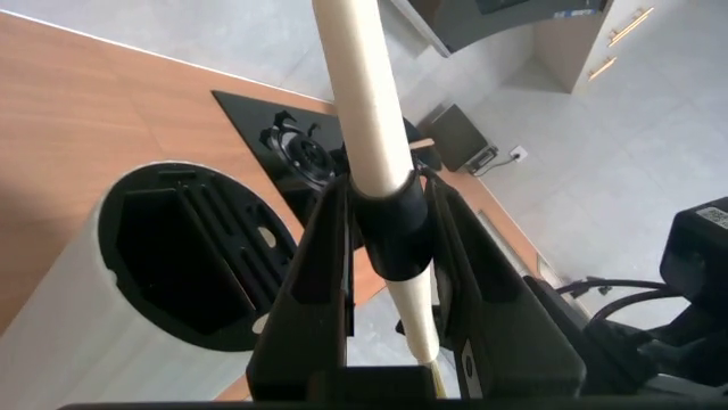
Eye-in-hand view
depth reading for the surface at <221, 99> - 742 mm
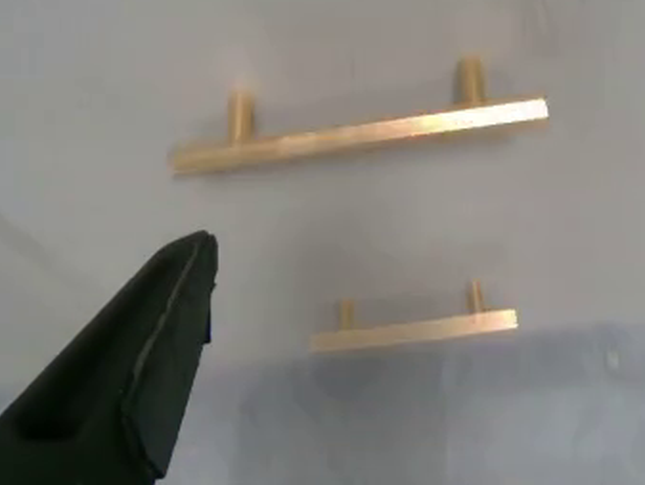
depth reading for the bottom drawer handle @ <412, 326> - 466 mm
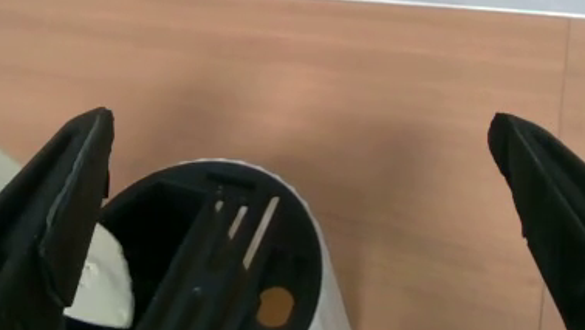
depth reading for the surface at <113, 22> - 829 mm
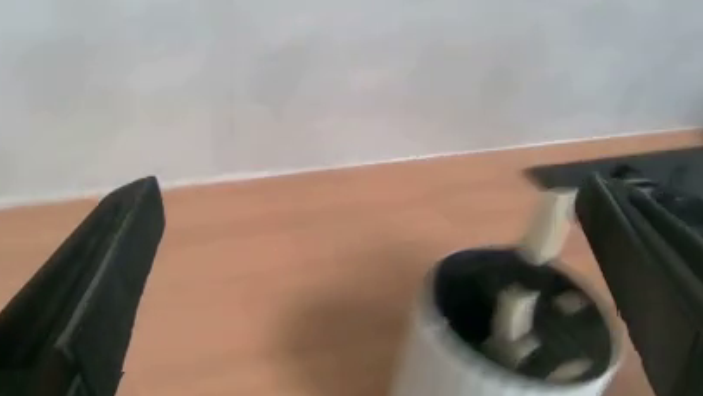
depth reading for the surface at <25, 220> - 710 mm
